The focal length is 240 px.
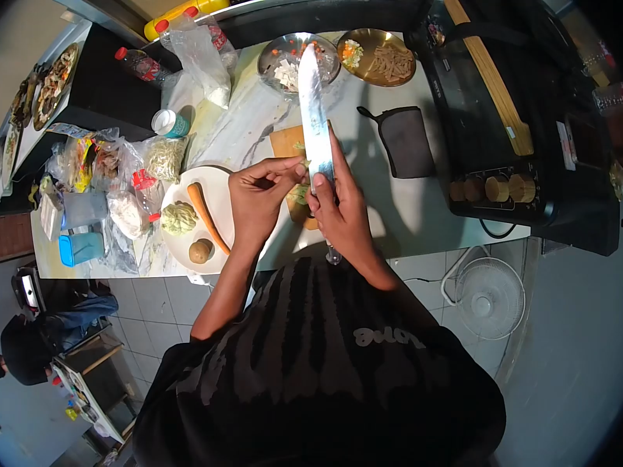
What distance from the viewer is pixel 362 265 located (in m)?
0.30

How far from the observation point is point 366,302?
1.062ft

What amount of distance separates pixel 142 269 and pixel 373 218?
0.65 meters

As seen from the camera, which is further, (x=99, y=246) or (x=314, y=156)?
(x=99, y=246)

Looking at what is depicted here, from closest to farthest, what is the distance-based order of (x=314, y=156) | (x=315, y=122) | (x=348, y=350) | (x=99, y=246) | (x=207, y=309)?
(x=348, y=350), (x=315, y=122), (x=314, y=156), (x=207, y=309), (x=99, y=246)

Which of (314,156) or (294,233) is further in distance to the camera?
(294,233)

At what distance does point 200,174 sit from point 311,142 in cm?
36.7

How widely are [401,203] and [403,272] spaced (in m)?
1.06

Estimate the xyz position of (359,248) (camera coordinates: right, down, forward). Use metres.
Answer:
(0.059, 0.018, 0.293)

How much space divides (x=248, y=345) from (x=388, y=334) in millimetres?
157

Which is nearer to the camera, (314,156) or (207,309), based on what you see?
(314,156)

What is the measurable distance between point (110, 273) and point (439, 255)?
174.8 cm

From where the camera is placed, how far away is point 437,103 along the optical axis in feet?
1.44

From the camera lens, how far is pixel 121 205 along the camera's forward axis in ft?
1.61

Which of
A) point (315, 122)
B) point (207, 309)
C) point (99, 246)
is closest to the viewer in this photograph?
point (315, 122)

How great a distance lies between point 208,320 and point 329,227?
0.796 feet

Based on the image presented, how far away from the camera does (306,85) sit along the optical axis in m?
0.23

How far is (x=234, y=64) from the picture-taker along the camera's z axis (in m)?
0.48

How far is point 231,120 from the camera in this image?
0.51m

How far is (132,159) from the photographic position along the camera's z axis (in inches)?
18.97

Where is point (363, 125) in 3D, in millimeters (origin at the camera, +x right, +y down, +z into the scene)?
(121, -244, 495)

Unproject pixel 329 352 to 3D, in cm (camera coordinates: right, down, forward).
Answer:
(2.1, 12.5, 23.0)

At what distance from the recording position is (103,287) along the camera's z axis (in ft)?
5.57
